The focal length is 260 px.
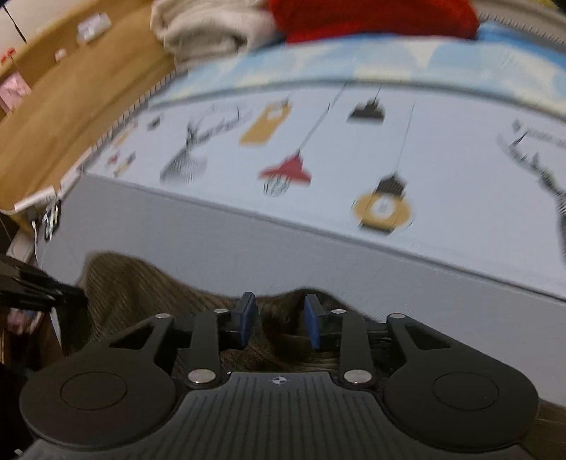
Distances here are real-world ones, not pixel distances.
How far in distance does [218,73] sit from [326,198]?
665 millimetres

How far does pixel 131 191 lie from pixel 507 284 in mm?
639

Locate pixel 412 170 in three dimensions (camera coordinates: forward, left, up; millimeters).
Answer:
(282, -155, 82)

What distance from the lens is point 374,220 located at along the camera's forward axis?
0.876 feet

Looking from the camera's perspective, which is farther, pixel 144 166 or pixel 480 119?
pixel 144 166

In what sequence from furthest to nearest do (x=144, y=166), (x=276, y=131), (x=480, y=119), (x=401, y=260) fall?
(x=144, y=166) → (x=276, y=131) → (x=480, y=119) → (x=401, y=260)

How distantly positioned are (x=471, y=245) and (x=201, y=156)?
0.445 metres

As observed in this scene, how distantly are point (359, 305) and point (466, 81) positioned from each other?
447mm

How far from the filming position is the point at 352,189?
29.8cm

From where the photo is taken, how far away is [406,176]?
0.921 feet

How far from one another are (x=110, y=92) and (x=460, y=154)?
1192 millimetres

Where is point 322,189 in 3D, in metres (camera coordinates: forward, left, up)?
(0.314, -0.047, 0.059)

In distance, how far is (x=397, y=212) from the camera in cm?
26.1

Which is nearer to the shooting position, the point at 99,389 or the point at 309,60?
the point at 99,389

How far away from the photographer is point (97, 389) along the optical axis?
1.71 inches

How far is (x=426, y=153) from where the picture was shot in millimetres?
289

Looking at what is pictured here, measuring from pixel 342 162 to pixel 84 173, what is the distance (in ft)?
3.034

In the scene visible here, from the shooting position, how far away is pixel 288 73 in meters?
0.536

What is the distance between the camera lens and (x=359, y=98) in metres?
0.399

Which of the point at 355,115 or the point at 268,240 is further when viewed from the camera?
the point at 355,115

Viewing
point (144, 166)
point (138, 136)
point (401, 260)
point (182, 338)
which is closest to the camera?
point (182, 338)

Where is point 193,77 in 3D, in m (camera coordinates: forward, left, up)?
(0.786, 0.320, 0.578)

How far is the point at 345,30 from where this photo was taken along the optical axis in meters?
0.540
